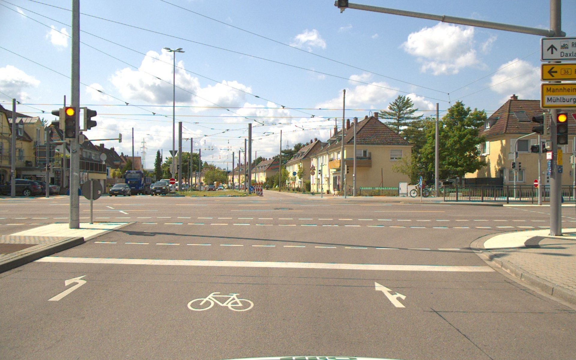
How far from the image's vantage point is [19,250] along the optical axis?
888 cm

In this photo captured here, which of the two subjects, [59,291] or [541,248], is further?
[541,248]

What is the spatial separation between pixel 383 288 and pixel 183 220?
10107mm

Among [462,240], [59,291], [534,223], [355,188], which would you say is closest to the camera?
[59,291]

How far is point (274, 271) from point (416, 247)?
14.9 feet

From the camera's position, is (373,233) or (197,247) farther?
(373,233)

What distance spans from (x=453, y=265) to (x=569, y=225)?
9226mm

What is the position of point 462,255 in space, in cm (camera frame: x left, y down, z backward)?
(-355, 156, -1015)

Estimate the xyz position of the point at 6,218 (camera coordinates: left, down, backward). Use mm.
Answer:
(10017, 1378, -16949)

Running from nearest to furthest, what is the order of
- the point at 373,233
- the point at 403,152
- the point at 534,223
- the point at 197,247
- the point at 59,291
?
the point at 59,291, the point at 197,247, the point at 373,233, the point at 534,223, the point at 403,152

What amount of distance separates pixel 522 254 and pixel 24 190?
165 feet

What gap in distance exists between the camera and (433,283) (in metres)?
7.42

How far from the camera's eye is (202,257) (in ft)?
30.0

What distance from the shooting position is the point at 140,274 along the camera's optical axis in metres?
7.56

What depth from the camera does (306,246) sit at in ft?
35.8

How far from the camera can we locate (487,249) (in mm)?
10758

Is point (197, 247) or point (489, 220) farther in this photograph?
point (489, 220)

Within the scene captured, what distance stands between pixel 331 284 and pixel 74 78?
32.2ft

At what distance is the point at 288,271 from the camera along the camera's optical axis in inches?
320

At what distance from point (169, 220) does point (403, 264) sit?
29.9 feet

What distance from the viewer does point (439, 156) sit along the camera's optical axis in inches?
2024

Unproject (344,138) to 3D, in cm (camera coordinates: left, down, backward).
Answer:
(-742, -525, -6940)

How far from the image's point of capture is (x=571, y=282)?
7.14m
